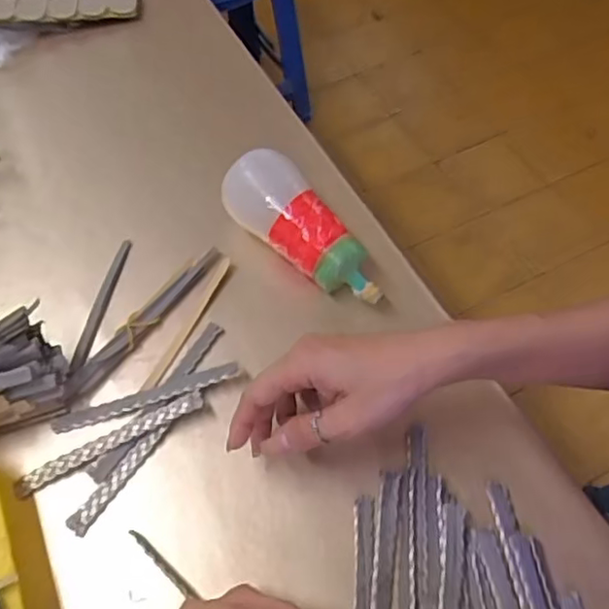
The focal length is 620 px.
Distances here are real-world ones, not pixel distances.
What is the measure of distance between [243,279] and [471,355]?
213 millimetres

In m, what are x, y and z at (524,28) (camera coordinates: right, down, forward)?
(0.601, -0.757, 1.693)

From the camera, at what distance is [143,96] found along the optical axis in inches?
24.55

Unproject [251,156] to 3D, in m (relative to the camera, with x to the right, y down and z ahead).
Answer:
(-0.043, -0.118, 0.491)

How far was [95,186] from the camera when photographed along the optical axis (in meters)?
0.563

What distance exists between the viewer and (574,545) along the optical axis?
0.398m

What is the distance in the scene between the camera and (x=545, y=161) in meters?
1.477

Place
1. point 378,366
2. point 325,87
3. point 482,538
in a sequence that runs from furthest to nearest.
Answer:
point 325,87, point 482,538, point 378,366

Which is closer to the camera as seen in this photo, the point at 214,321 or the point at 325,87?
the point at 214,321

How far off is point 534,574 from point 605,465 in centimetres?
83.6

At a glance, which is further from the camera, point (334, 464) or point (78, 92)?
point (78, 92)

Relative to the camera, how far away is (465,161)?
1487 mm

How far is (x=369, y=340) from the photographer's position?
380 mm

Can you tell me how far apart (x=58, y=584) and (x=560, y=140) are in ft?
4.865

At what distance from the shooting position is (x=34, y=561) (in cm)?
40.3

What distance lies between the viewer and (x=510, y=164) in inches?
58.20

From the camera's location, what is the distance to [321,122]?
154.9 centimetres

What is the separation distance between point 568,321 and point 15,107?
0.554 meters

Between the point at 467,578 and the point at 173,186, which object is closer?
the point at 467,578

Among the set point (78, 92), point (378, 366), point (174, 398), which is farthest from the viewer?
point (78, 92)

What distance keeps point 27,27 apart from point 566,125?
1.299 metres

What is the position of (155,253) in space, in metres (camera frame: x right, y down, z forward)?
(-0.128, -0.044, 0.528)

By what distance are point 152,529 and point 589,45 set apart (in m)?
1.748
